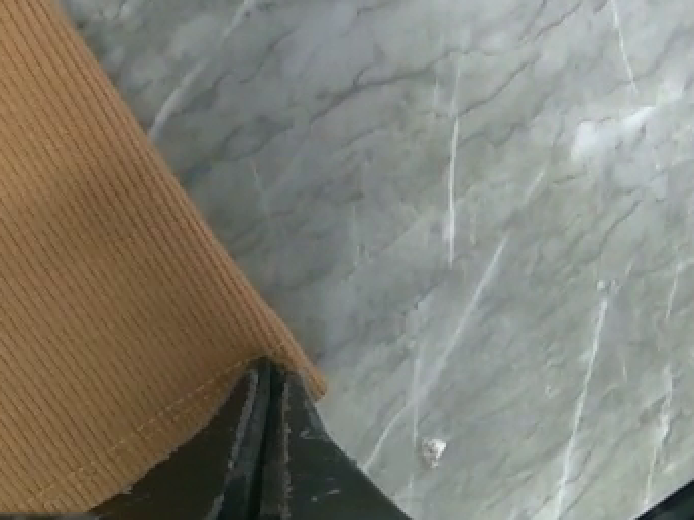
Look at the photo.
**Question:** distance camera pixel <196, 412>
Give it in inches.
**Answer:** Close to 6.0 inches.

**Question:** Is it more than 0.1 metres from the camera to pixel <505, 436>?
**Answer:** yes

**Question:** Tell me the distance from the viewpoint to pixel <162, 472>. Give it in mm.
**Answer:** 91 millimetres from the camera.

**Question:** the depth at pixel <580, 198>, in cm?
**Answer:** It's roughly 18.3 centimetres from the lens.

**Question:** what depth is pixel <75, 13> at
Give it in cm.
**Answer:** I'd estimate 11.9 centimetres.

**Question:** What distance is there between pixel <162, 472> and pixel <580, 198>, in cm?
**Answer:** ~12.5 centimetres

